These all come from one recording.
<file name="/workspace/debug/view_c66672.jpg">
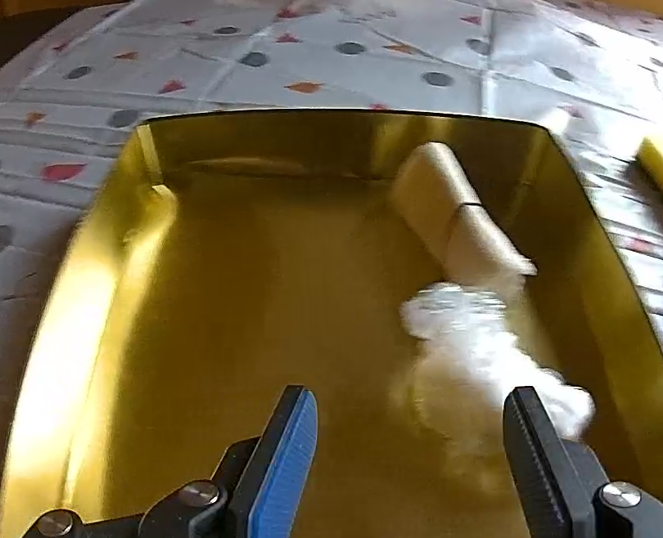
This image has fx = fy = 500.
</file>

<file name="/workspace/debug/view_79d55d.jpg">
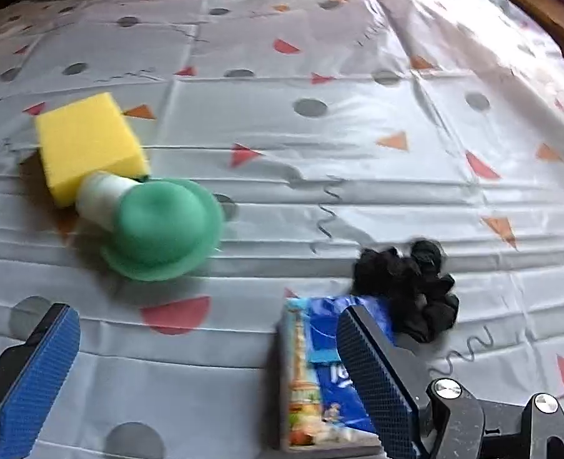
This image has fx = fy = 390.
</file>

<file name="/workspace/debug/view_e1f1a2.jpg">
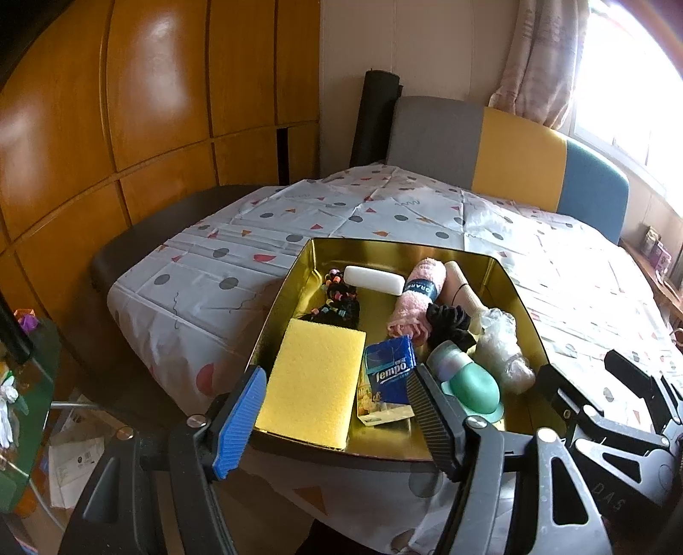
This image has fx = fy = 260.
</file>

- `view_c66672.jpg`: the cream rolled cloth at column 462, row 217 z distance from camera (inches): 9.9
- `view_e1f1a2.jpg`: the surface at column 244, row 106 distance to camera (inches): 31.3
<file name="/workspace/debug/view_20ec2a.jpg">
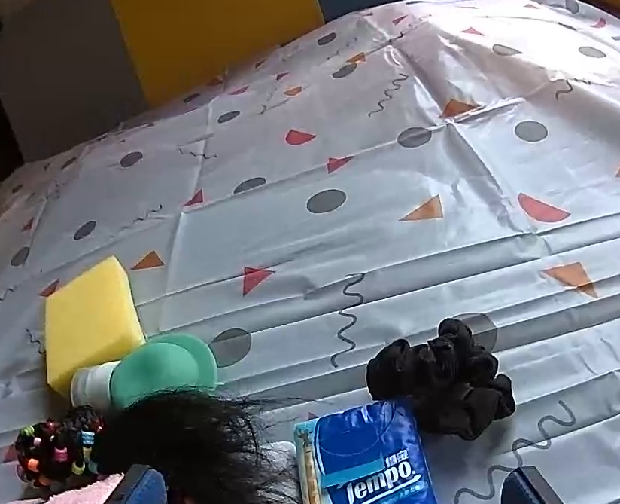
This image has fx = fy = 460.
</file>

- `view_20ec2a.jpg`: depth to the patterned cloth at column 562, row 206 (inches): 10.9
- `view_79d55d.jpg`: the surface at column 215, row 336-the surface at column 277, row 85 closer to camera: surface at column 215, row 336
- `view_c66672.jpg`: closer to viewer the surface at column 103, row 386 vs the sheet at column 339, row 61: surface at column 103, row 386
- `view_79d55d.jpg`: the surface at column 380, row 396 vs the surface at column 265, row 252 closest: surface at column 380, row 396
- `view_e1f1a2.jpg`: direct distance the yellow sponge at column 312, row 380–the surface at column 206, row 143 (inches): 36.8
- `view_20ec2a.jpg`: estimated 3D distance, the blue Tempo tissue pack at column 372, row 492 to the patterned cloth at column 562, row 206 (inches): 8.9
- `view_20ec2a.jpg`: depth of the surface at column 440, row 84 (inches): 16.4
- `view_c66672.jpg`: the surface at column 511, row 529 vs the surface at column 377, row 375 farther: surface at column 377, row 375
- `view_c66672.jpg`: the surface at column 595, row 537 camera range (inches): 2.6
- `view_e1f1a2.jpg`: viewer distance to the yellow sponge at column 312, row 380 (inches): 7.8
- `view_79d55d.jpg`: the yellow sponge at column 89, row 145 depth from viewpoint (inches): 9.5
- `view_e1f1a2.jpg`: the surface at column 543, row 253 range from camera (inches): 19.2
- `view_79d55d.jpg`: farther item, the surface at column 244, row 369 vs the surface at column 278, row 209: surface at column 278, row 209
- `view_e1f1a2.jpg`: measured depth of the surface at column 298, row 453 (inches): 6.6
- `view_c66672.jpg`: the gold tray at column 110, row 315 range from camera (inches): 10.4
